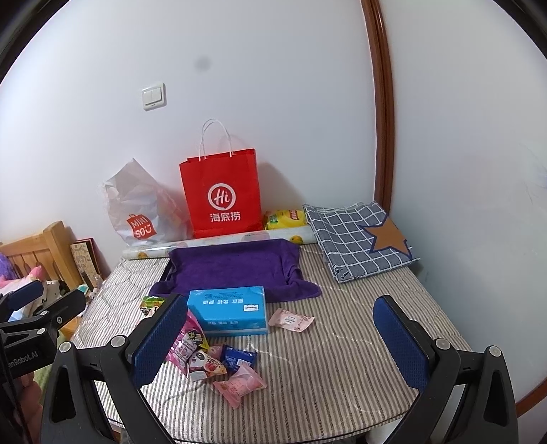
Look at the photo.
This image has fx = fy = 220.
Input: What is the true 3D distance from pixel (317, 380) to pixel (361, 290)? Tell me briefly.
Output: ~242 mm
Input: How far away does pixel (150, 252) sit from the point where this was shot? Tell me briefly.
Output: Roughly 616 mm from the viewpoint.
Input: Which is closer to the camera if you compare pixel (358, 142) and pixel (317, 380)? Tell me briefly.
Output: Pixel (317, 380) is closest.
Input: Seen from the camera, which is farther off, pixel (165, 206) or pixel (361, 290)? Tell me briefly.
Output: Farther: pixel (165, 206)
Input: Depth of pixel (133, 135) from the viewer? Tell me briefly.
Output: Somewhere near 630 mm.
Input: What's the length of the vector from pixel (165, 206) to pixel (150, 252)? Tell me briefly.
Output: Roughly 156 mm.
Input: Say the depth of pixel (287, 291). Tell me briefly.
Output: Somewhere near 443 mm.
